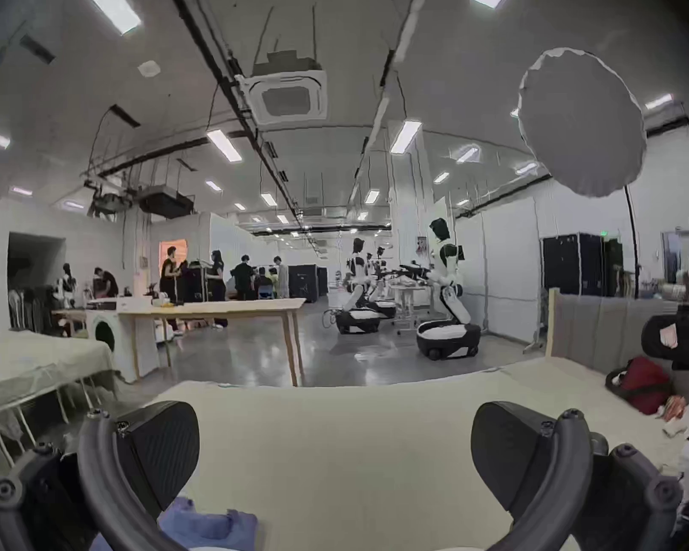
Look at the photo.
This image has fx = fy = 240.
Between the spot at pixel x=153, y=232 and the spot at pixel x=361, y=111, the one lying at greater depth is the spot at pixel x=153, y=232.
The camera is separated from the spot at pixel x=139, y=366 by 6 ft.
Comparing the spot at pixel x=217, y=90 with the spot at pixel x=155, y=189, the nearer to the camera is the spot at pixel x=217, y=90.
